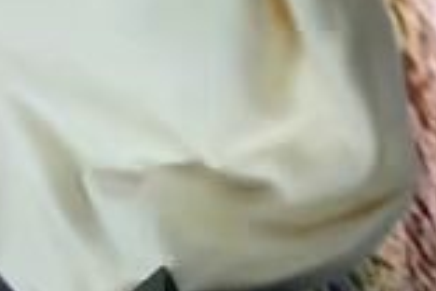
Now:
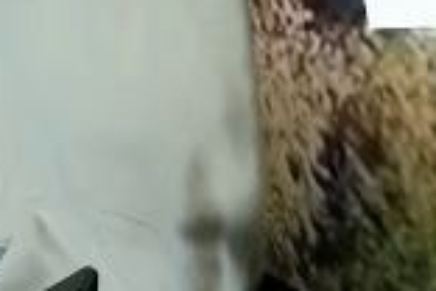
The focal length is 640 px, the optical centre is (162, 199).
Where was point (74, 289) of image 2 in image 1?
on the gripper
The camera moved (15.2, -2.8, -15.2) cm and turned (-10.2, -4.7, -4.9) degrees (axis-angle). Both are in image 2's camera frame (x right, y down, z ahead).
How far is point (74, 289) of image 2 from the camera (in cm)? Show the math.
In image 1: it moves with the camera, so can't triangulate
Depth ≈ 14.7 cm
